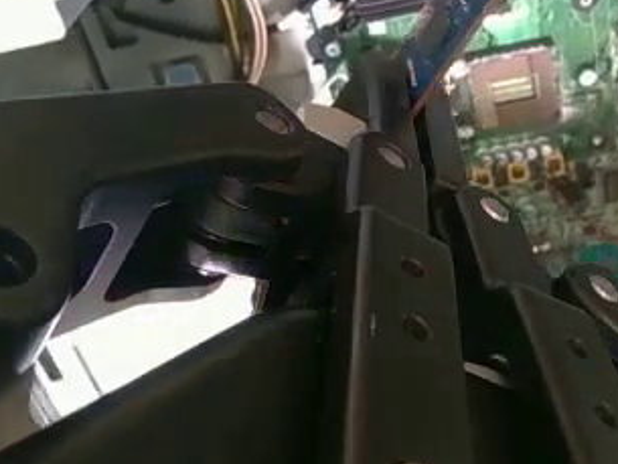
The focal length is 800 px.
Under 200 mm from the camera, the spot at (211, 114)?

Yes.

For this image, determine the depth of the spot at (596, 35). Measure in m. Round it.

0.36 m.

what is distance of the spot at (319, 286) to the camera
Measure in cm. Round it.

10 cm.

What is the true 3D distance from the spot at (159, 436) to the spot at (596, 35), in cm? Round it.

34 cm.

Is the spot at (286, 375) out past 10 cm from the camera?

No.

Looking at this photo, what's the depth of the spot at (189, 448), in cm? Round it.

7 cm.

